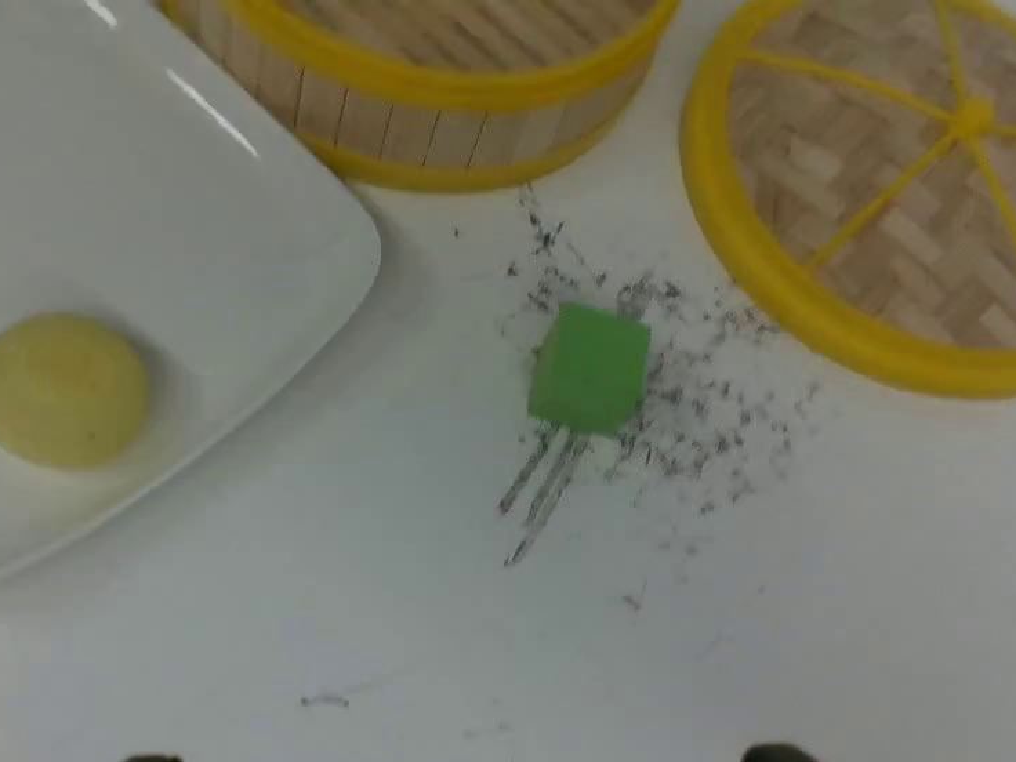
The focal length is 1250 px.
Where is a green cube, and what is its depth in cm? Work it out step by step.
Position in the image: (587, 384)
Edges: (574, 431), (607, 314)
Size in pixels = √((607 - 574)² + (431 - 314)²) = 122 px
Real size ≈ 4.3 cm
Distance = focal length × real size / size in pixels = 1250 × 4.3 / 122 = 44.1 cm
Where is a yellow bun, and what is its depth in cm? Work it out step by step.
Position in the image: (60, 391)
Edges: (44, 464), (81, 318)
Size in pixels = √((81 - 44)² + (464 - 318)²) = 151 px
Real size ≈ 4.9 cm
Distance = focal length × real size / size in pixels = 1250 × 4.9 / 151 = 40.6 cm
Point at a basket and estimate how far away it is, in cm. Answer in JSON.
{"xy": [446, 94], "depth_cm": 43.0}
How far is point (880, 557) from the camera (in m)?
0.449
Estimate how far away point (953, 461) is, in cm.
46.8
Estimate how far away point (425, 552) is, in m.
0.423
